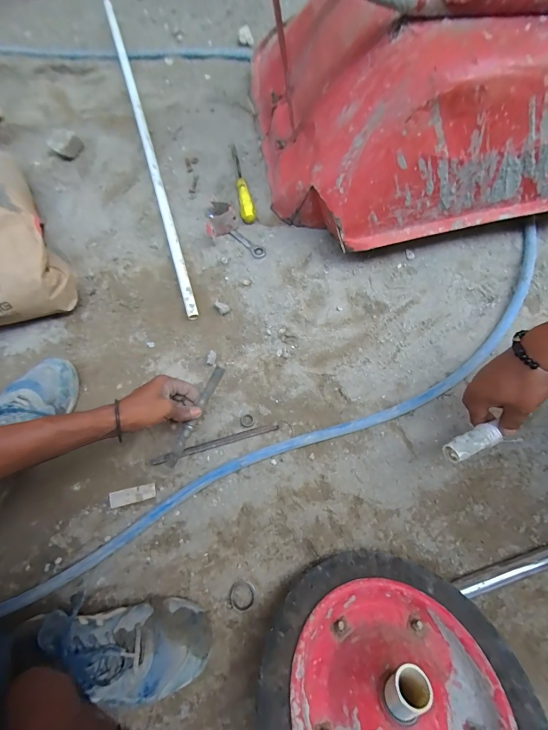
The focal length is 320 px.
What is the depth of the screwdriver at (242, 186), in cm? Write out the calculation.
Edges: (234, 145), (250, 224)
Physical size parallel to the image plane ~ 17.6 cm
Size in pixels = sqrt((250 - 234)**2 + (224 - 145)**2) = 81 px
Depth = focal length * physical size / size in pixels = 320 * 17.6 / 81 = 69.5 cm
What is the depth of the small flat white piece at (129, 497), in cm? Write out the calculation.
Edges: (109, 501), (156, 490)
Physical size parallel to the image plane ~ 7.9 cm
Size in pixels = sqrt((156 - 109)**2 + (501 - 490)**2) = 48 px
Depth = focal length * physical size / size in pixels = 320 * 7.9 / 48 = 52.7 cm
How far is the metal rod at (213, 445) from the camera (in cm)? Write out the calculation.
Edges: (150, 462), (278, 425)
Physical size parallel to the image plane ~ 22.2 cm
Size in pixels = sqrt((278 - 150)**2 + (462 - 425)**2) = 133 px
Depth = focal length * physical size / size in pixels = 320 * 22.2 / 133 = 53.4 cm
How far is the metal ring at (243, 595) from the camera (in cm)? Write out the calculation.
Edges: (241, 579), (241, 612)
Physical size parallel to the image plane ~ 4.7 cm
Size in pixels = 612 - 579 = 33 px
Depth = focal length * physical size / size in pixels = 320 * 4.7 / 33 = 45.6 cm
